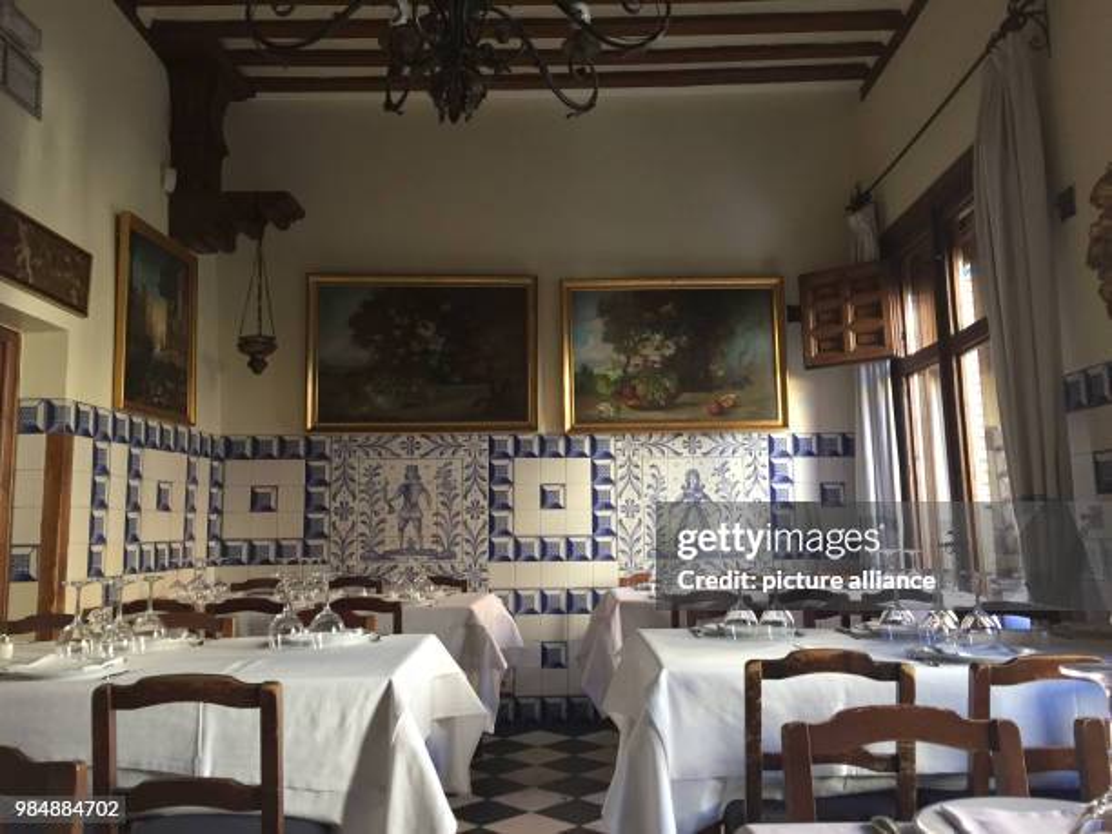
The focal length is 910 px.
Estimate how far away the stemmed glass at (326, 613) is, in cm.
340.0
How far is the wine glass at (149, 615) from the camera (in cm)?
344.8
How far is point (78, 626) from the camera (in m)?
3.01
